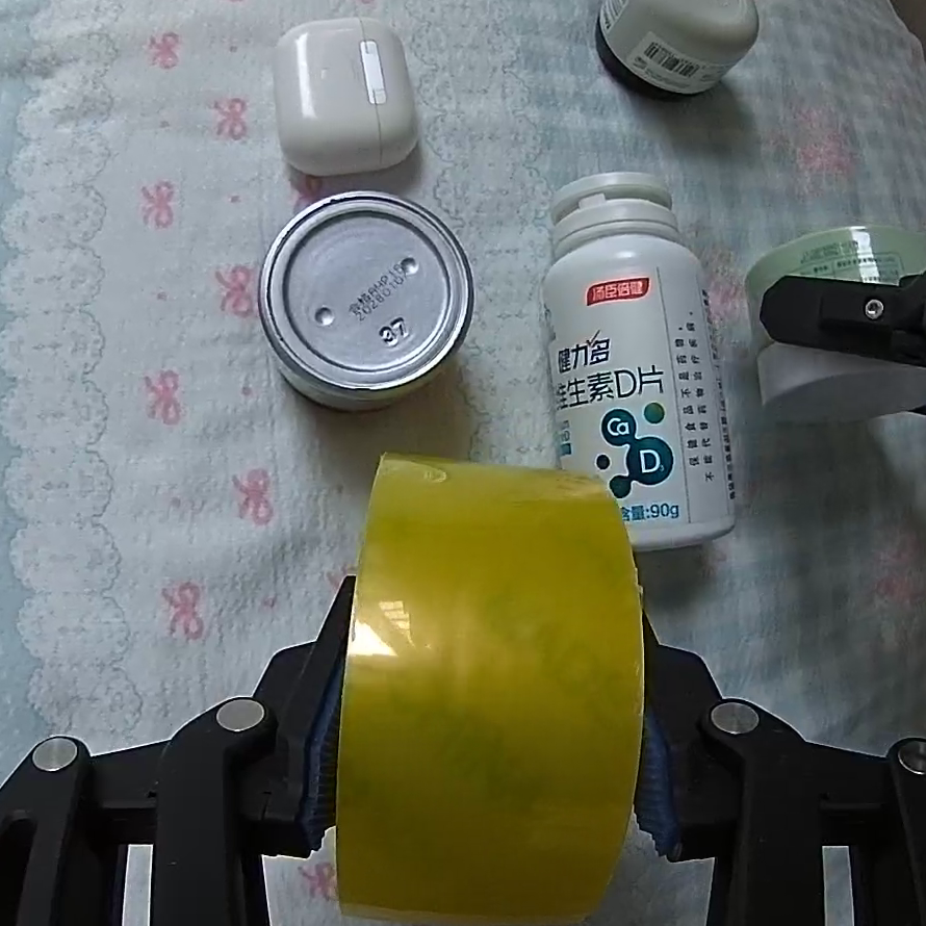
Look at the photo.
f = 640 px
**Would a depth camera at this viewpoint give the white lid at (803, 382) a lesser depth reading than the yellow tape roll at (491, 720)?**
no

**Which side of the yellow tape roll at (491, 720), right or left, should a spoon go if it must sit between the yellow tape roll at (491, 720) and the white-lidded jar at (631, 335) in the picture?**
right

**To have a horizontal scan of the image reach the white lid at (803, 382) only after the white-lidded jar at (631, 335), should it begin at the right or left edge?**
left

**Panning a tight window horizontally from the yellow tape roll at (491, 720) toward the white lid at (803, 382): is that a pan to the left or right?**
right

